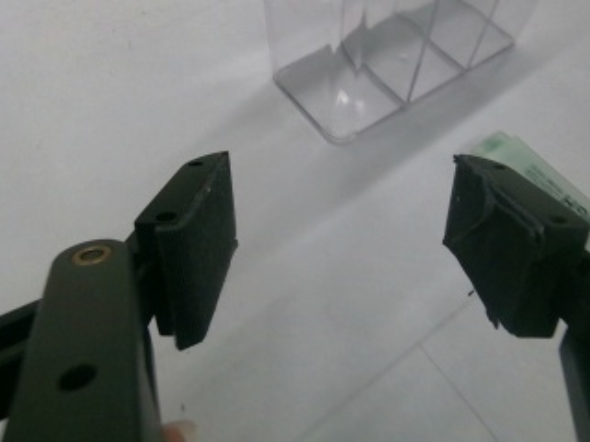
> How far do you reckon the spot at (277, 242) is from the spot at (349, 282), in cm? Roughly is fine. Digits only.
3
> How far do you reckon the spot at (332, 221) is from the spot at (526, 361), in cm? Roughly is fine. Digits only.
9
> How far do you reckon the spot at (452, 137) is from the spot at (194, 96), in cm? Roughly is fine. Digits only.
13
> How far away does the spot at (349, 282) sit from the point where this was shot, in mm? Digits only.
154
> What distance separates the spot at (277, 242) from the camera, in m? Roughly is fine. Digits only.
0.16
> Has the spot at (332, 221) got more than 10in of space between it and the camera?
nope
